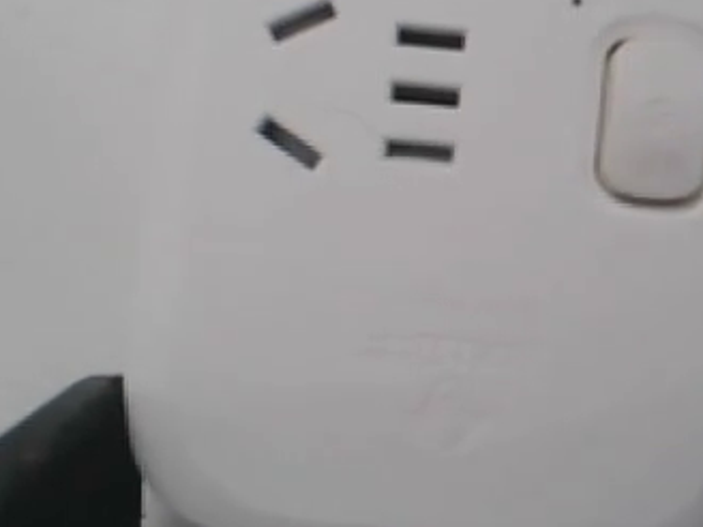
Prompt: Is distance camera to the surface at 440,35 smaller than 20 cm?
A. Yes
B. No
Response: A. Yes

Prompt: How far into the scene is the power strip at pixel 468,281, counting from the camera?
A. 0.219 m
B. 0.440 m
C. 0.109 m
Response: C. 0.109 m

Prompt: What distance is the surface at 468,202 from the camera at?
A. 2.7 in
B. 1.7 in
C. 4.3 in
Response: C. 4.3 in

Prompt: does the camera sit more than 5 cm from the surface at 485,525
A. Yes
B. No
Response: A. Yes

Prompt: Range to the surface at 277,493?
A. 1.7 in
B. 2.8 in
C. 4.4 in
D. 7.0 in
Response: C. 4.4 in

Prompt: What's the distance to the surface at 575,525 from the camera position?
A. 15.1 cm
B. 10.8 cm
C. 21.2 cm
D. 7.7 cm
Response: B. 10.8 cm

